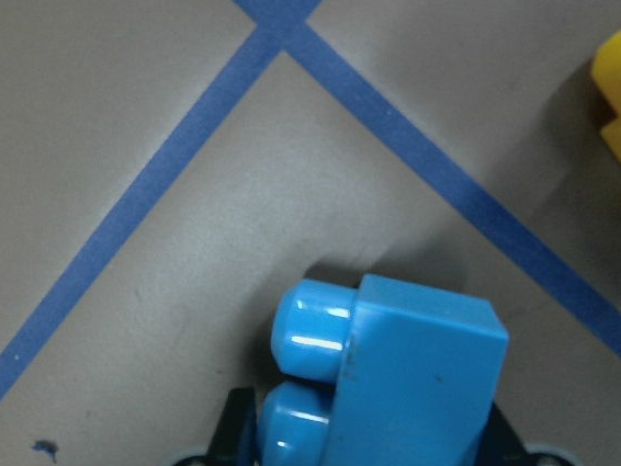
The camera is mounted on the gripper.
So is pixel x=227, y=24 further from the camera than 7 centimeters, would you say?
Yes.
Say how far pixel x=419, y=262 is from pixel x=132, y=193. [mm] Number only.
93
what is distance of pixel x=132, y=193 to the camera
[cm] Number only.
16.4
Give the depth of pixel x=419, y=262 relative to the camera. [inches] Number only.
6.2
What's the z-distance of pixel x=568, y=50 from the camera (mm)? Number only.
140
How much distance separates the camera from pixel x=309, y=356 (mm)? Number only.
129
